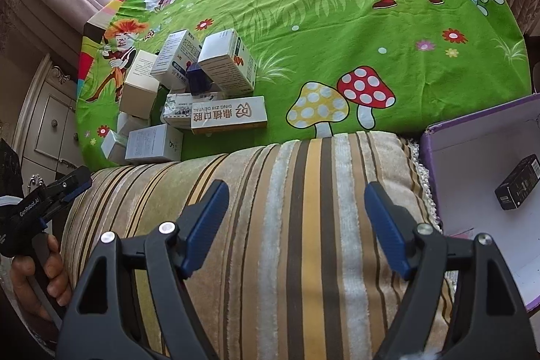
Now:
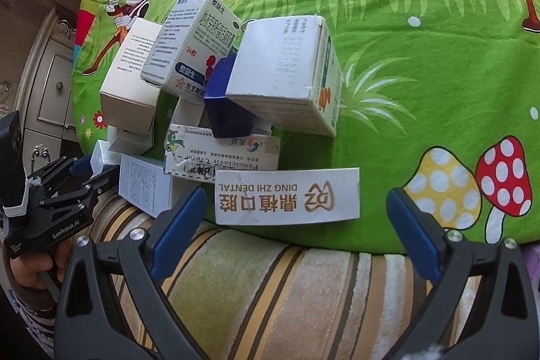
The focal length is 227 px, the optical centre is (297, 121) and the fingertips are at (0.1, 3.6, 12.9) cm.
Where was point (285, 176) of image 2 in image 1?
[226, 102]
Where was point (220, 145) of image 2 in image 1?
[194, 99]
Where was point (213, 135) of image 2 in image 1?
[191, 94]
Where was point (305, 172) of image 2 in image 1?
[235, 100]
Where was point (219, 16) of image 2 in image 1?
[192, 41]
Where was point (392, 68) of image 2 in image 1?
[282, 53]
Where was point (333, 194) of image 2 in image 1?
[250, 108]
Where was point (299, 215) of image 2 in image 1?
[233, 119]
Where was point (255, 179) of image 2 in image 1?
[211, 104]
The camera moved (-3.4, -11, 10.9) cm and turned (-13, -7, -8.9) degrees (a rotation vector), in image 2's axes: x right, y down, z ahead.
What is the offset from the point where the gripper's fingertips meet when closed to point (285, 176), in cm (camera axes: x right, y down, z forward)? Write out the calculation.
Match in image 1: (226, 102)
Lens distortion: small
With the camera's turn undone = (226, 102) rotated by (13, 7, 8.9) degrees = (261, 41)
Shift in y = 41 - 176 = -135 px
Pixels from centre = 41 - 121 = -80 px
Depth = (focal length · move down - pixels from centre · move ahead) / shift = (227 · (-11) - (-80) · 10.9) / (-135) = (-2497 - (-872)) / (-135) = -1625 / (-135) = 12.0 cm
Right of the camera = (x - centre x) · depth / focal length = (285 - 297) · 12.0 / 227 = -0.6 cm
Down from the camera = (y - centre y) · depth / focal length = (176 - 121) · 12.0 / 227 = 2.9 cm
Offset = (right, down, depth) - fingertips = (-0.6, 2.9, 12.0) - (0.1, 3.6, 12.9) = (-0.7, -0.7, -0.9) cm
Would the fingertips close on that exact spot? yes
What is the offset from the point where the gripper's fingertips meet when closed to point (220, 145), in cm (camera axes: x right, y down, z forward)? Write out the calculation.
Match in image 1: (194, 99)
Lens distortion: small
With the camera's turn undone = (194, 99) rotated by (13, 7, 8.9) degrees = (230, 33)
Shift in y = 33 - 145 = -112 px
Pixels from centre = 33 - 121 = -88 px
Depth = (focal length · move down - pixels from centre · move ahead) / shift = (227 · (-11) - (-88) · 10.9) / (-112) = (-2497 - (-959.2)) / (-112) = -1537.8 / (-112) = 13.7 cm
Right of the camera ≈ -4.9 cm
Down from the camera ≈ 1.5 cm
Offset = (right, down, depth) - fingertips = (-4.9, 1.5, 13.7) - (0.1, 3.6, 12.9) = (-5.0, -2.1, 0.8) cm
Would the fingertips close on that exact spot? no
